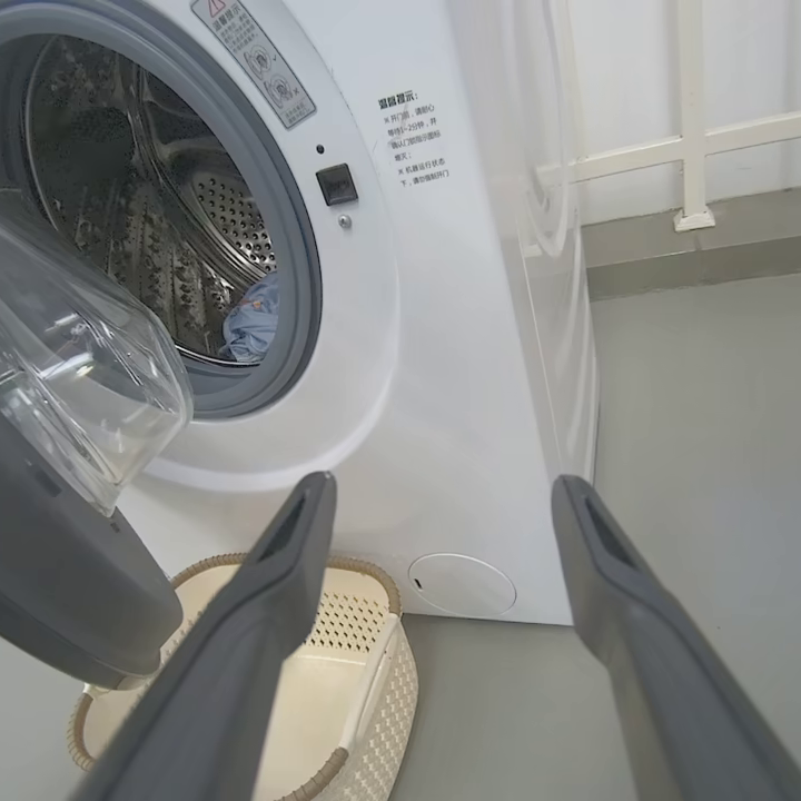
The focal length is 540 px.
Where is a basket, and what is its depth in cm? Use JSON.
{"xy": [350, 732], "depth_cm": 35.6}
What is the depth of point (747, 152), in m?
1.032
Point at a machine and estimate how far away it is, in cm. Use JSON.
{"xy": [290, 157], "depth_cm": 32.9}
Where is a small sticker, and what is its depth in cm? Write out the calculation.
Location: (409, 115)
Endpoints: (388, 144), (441, 132)
Apparent span = sqrt((441 - 388)**2 + (144 - 132)**2) = 54 px
Actual span ~ 2.9 cm
Distance = focal length * actual span / apparent span = 540 * 2.9 / 54 = 29.0 cm
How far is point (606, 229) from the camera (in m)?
1.129
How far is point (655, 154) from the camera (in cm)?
96.6
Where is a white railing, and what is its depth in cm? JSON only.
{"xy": [686, 146], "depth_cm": 94.3}
